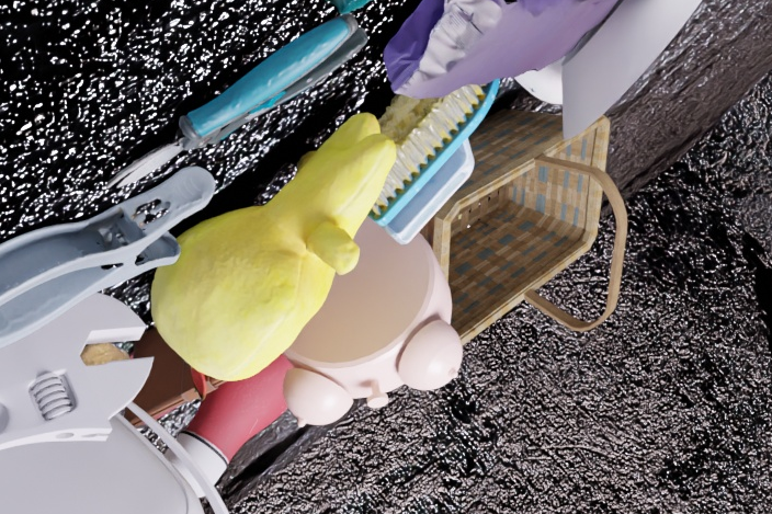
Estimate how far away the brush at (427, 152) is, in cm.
70.1
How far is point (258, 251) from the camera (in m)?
0.583
